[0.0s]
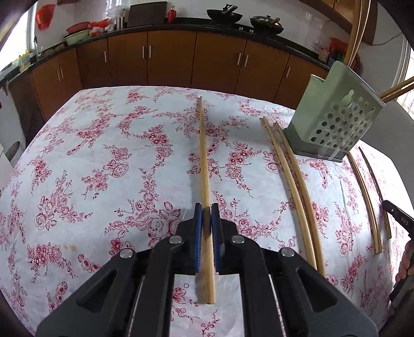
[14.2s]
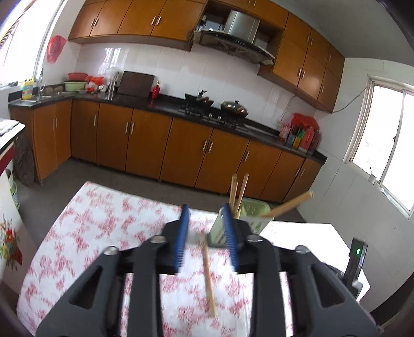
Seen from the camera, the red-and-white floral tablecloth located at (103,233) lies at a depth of 31.6 cm.
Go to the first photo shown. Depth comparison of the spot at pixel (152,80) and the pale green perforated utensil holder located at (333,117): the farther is the spot at pixel (152,80).
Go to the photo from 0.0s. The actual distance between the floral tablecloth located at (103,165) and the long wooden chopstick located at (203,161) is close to 10.7 cm.
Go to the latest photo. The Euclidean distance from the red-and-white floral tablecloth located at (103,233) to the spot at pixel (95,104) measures 141.0 cm.
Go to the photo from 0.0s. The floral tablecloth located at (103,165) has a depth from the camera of 14.3 cm.
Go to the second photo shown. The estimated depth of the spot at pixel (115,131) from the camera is 132.3 cm.
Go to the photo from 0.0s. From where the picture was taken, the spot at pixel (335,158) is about 20.9 cm away.
